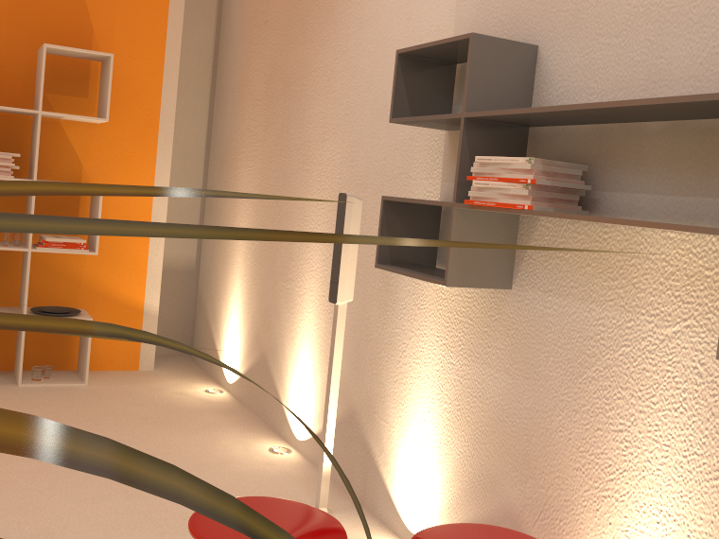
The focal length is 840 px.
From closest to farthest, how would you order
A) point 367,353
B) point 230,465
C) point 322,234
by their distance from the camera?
point 322,234 < point 367,353 < point 230,465

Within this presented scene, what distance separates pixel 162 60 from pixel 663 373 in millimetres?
4171

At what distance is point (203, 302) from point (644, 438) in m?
4.09

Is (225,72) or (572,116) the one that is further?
(225,72)

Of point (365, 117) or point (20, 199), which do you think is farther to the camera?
point (20, 199)

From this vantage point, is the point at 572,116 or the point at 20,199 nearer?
the point at 572,116

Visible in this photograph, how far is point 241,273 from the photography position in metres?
5.17

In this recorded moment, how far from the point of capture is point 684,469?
6.89ft

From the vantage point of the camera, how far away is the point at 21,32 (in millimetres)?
5014

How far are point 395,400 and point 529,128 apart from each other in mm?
1265

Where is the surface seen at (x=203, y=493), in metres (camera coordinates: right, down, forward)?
(-0.06, 0.08, 0.30)

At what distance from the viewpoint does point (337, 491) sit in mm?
3748

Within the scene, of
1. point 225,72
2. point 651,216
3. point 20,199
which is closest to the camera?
point 651,216

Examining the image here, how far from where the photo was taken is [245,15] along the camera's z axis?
5.37 m

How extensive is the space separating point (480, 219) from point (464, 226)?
63mm

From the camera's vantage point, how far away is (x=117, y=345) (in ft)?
18.1

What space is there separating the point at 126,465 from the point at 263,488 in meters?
3.53

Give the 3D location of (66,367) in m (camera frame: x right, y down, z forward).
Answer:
(-1.89, 0.63, 5.39)

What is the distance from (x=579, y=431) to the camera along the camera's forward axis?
7.99 ft

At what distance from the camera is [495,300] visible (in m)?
2.82

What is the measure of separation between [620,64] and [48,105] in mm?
3880

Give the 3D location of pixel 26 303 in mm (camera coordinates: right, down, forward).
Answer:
(-1938, 195, 4851)

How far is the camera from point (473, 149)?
8.58 feet
